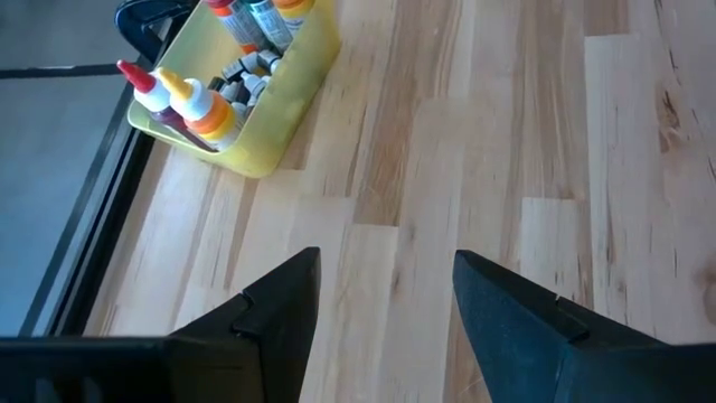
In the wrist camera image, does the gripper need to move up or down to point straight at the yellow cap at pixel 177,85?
up
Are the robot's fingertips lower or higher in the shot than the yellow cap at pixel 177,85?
lower
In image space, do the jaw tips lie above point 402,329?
yes
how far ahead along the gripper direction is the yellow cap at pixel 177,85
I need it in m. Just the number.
0.163
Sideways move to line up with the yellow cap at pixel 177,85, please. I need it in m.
left 0.136
